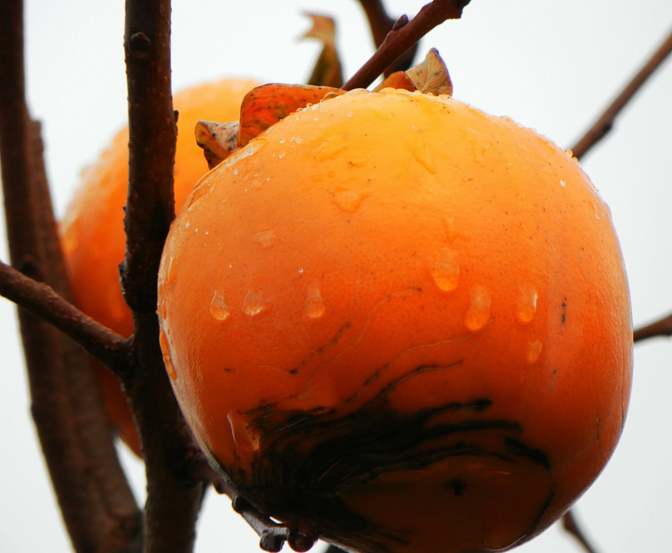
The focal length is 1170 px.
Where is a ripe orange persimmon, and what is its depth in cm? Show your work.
Location: (106, 221)
Opposite edges: (109, 415), (187, 89)
Span in pixels = √((187 − 109)² + (415 − 89)²) = 335 px
Physical span ≈ 6.7 cm
Depth = focal length × physical span / span in pixels = 1170 × 6.7 / 335 = 23.4 cm
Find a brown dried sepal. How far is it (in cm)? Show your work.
Location: (275, 106)
Opposite edges: (240, 121), (344, 90)
Span in pixels = √((344 − 240)² + (121 − 90)²) = 109 px
Physical span ≈ 1.6 cm
Depth = focal length × physical span / span in pixels = 1170 × 1.6 / 109 = 17.2 cm
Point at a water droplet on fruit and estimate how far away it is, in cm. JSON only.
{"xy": [166, 354], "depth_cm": 16.9}
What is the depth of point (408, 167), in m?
0.154
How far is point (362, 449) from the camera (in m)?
0.153
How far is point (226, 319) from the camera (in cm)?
15.4
